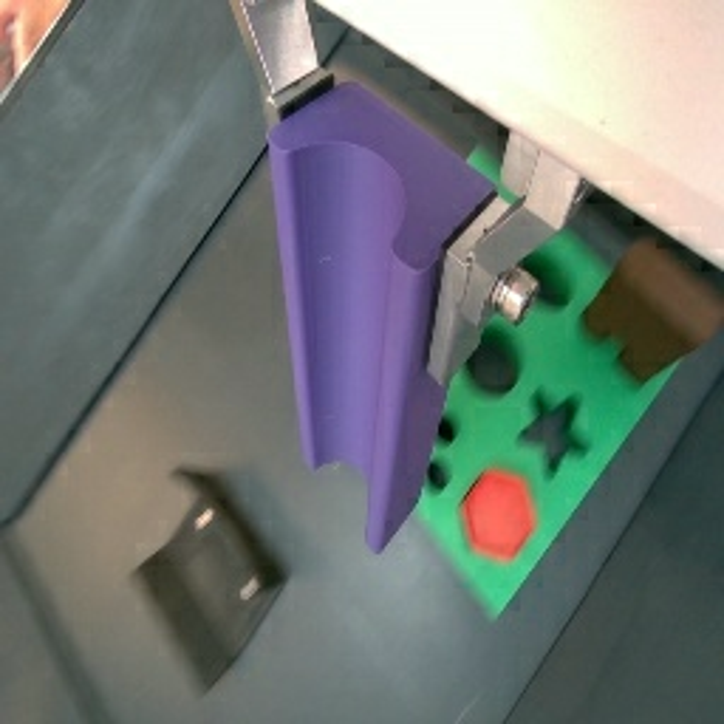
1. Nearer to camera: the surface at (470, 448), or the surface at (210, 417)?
The surface at (470, 448).
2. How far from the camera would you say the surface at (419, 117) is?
51 centimetres.
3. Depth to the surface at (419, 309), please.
11 centimetres.
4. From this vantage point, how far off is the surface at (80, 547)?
51 centimetres.
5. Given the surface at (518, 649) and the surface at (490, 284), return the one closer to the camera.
The surface at (490, 284).
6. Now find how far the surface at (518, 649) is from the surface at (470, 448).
14 centimetres.
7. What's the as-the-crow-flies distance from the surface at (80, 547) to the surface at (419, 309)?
54 centimetres.
